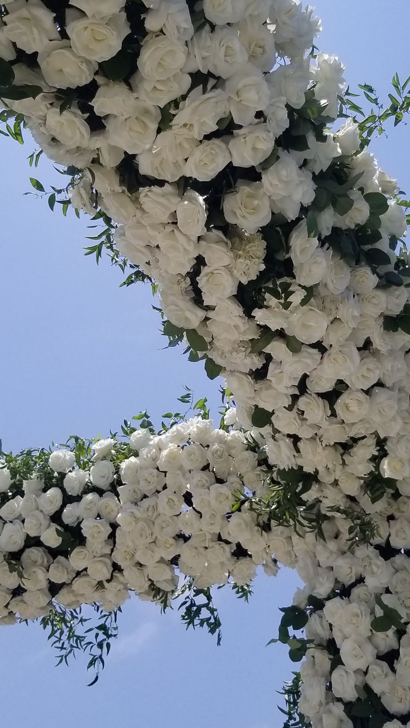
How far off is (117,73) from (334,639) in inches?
72.8

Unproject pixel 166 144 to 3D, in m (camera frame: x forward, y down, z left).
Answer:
(2.07, -0.49, 0.08)

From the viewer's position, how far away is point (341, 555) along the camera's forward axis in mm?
2965

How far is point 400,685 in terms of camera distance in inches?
106

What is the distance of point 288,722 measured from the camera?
3.01m

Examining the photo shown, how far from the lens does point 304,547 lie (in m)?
3.10

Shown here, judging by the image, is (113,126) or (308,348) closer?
(113,126)

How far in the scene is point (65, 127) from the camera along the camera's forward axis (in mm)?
2041

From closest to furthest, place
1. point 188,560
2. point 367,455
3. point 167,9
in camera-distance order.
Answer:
point 167,9 < point 367,455 < point 188,560

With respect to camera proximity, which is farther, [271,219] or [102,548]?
[102,548]

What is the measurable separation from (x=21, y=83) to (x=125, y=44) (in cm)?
24

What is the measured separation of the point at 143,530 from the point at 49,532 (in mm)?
387

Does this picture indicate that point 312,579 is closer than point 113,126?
No

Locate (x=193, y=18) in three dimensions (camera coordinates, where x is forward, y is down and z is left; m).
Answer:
(2.05, -0.76, 0.03)

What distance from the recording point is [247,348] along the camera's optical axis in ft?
8.21

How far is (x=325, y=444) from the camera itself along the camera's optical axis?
2.77 meters

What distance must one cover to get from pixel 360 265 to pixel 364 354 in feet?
0.84

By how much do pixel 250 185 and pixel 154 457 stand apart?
1543mm

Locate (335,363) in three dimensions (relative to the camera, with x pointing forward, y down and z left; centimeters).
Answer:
(250, 0, -35)

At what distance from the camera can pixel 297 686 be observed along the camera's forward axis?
3.11 meters

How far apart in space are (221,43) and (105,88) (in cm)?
27

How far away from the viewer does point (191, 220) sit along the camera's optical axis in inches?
85.0

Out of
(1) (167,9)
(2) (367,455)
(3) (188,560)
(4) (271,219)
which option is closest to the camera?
(1) (167,9)
